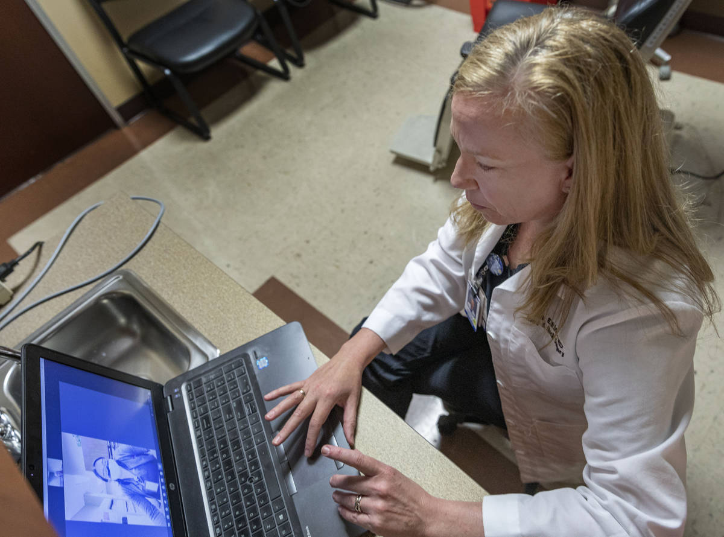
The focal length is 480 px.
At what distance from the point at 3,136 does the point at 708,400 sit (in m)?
3.13

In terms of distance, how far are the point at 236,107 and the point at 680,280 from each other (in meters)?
2.52

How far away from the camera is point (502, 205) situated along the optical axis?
674 mm

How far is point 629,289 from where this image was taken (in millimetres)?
636

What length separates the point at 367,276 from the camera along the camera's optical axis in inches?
74.6

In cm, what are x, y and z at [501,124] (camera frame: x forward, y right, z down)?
(60, 17, -18)

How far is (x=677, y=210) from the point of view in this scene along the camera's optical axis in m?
0.66

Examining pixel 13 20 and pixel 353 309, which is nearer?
pixel 353 309

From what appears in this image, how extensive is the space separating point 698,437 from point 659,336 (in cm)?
104

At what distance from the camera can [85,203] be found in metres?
2.33

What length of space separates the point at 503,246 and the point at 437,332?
1.04 feet

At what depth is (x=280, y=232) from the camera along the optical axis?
6.88 feet

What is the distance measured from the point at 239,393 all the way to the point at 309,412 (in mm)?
131

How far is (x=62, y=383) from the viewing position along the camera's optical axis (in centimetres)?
67

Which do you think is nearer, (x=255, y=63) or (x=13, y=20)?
(x=13, y=20)

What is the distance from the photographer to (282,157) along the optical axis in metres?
2.38

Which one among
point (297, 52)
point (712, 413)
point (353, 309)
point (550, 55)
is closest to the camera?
point (550, 55)

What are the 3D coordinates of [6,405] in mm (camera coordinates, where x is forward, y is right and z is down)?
(840, -624, 240)

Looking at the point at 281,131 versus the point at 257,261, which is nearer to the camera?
the point at 257,261

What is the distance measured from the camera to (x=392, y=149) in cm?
219

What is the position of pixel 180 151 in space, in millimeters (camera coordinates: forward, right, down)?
(2527, -959, -619)

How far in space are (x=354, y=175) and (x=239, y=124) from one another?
812 millimetres

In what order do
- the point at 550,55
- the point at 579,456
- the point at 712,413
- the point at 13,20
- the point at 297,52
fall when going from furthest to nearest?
1. the point at 297,52
2. the point at 13,20
3. the point at 712,413
4. the point at 579,456
5. the point at 550,55
